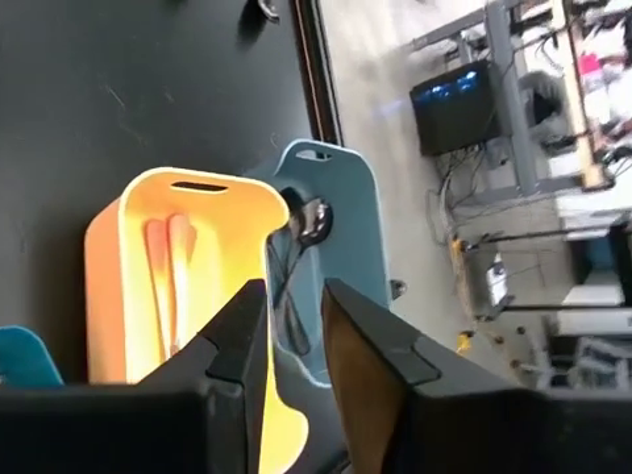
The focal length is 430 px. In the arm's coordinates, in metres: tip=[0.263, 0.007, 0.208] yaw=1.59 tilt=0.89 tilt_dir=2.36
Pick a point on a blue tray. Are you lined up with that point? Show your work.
Blue tray: pixel (21, 357)
Where the gripper would land if it went straight down: (40, 319)
Gap right in the image ~ -0.018 m
Gap up in the image ~ -0.021 m
Image right, in the arm's axes = (cos(yaw), sin(yaw)) = (cos(1.59), sin(1.59)) = (-0.019, 1.000)
Image up, in the arm's axes = (-sin(yaw), cos(yaw)) = (-1.000, -0.019)
Move = gap right * image right + gap up * image up = -0.018 * (-0.019, 1.000) + (-0.021) * (-1.000, -0.019) = (0.021, -0.018) m
New position = tip + move = (0.263, 0.007) + (0.021, -0.018) = (0.284, -0.011) m
Distance to move = sqrt(0.021**2 + (-0.018)**2) = 0.028 m
Lined up (within 0.02 m)? 0.028 >= 0.02, so no
